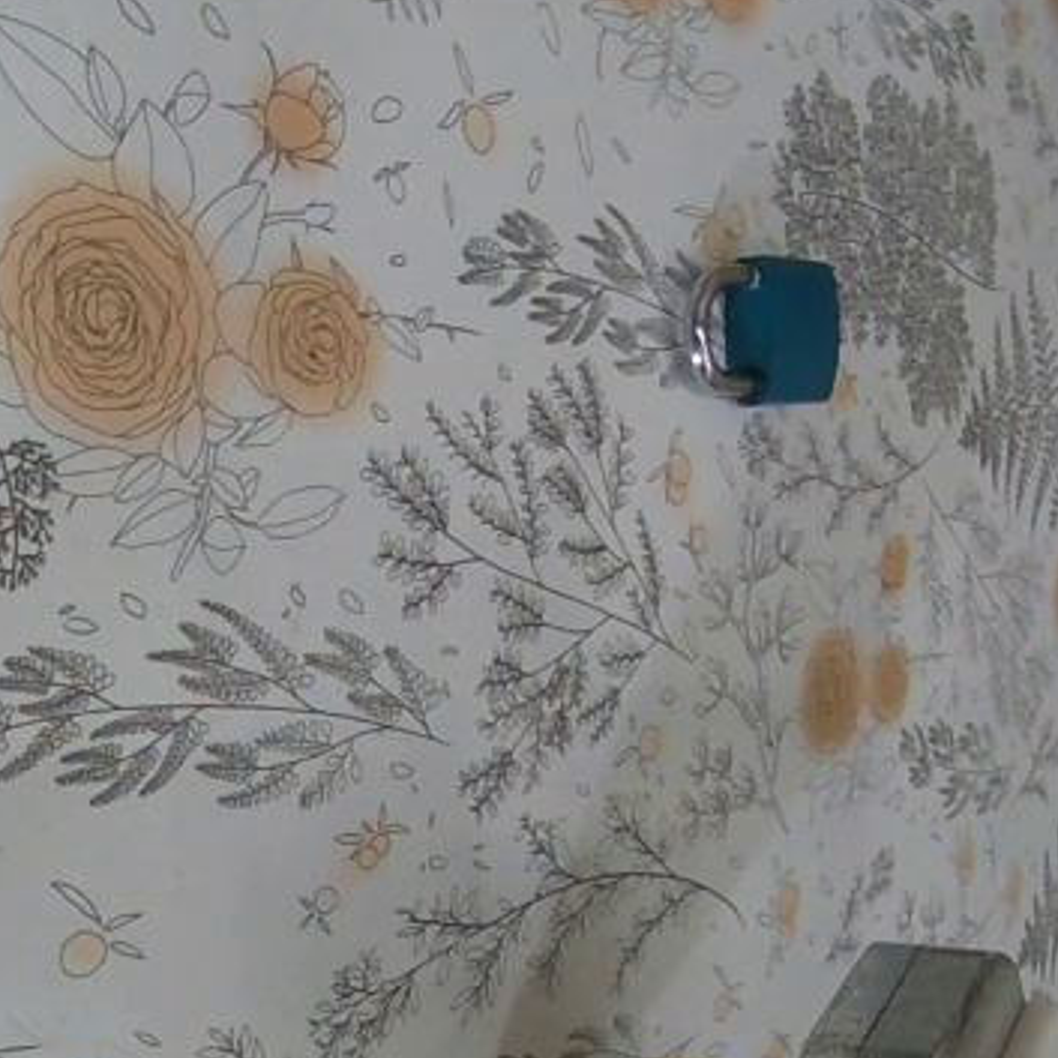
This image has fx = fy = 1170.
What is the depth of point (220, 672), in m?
0.206
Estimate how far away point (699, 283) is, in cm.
28.3
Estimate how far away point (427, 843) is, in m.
0.245
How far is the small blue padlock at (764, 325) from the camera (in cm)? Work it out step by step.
Real size ≈ 3.6 cm
Edge pixels: (764, 256), (764, 403)
Apparent size = 403 − 256 = 147 px
Distance = focal length × real size / apparent size = 1170 × 3.6 / 147 = 28.7 cm
